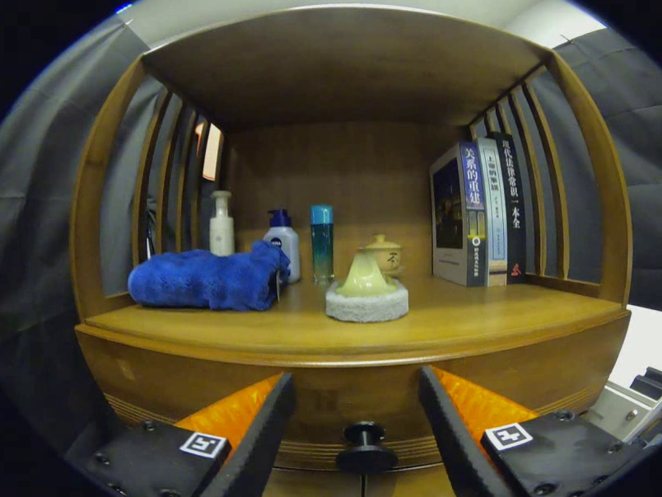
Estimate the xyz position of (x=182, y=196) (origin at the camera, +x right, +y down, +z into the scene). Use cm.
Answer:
(-25.1, -10.3, 39.8)

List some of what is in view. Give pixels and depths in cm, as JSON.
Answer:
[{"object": "wooden cabinet", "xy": [165, 376], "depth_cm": 16.3}, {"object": "white pump bottle", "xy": [221, 225], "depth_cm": 46.7}, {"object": "blue cap", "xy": [280, 218], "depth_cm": 47.5}, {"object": "folded blue towel", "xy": [207, 277], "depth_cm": 24.8}, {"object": "drawer", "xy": [355, 409], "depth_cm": 15.2}, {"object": "slim teal bottle", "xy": [322, 242], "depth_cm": 46.9}]

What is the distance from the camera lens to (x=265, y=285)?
264 millimetres

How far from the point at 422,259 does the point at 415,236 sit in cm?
5.5

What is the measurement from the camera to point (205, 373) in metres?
0.162

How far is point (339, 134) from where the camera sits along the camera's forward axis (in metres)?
0.543

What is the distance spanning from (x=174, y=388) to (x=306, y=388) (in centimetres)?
11.6

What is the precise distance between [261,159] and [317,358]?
0.516 m

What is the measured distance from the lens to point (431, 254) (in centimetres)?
53.4

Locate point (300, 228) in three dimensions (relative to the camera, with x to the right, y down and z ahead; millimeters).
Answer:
(-63, -47, 549)

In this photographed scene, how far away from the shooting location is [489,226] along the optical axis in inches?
13.41

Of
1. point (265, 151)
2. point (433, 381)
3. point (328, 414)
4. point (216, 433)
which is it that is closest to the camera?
point (216, 433)

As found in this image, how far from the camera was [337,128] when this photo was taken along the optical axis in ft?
1.782

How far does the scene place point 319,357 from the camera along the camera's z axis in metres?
0.163

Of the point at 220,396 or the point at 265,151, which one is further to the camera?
the point at 265,151

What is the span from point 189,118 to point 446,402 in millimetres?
561

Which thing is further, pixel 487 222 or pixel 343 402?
pixel 487 222

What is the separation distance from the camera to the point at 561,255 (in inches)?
10.19
